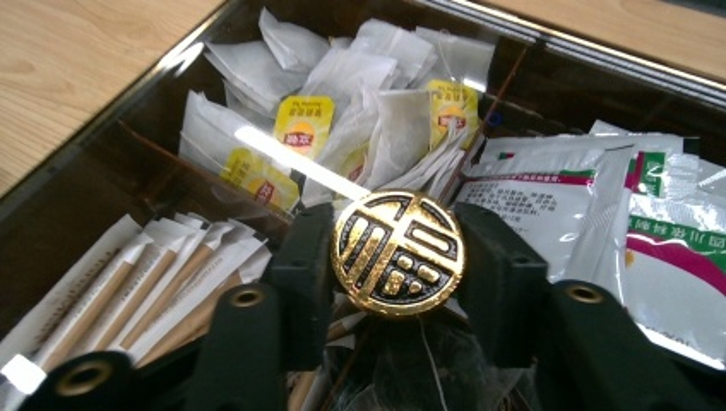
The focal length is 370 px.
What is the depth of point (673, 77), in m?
0.14
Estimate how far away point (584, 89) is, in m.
0.16
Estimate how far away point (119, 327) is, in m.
0.13
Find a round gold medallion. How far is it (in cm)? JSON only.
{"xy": [396, 252], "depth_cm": 8.6}
